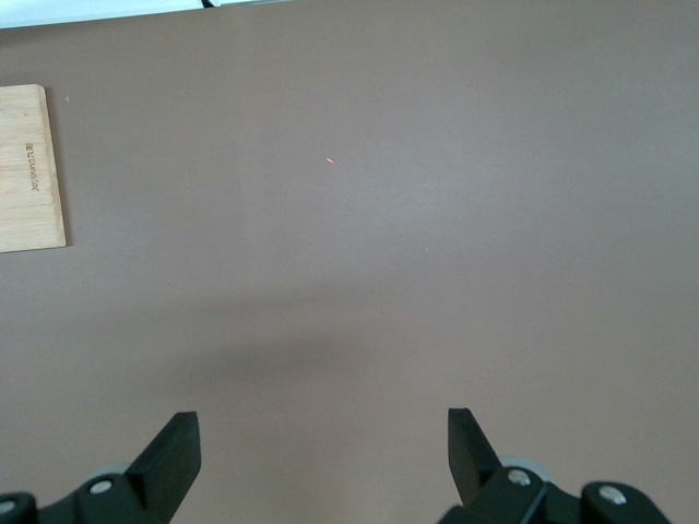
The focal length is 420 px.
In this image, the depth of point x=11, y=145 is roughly 0.610 meters.
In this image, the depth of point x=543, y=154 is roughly 0.623 meters.
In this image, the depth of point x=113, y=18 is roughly 0.615 meters.
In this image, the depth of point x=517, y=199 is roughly 0.628 meters.
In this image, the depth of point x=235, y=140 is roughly 0.626 meters.
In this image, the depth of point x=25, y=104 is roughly 0.608 meters.
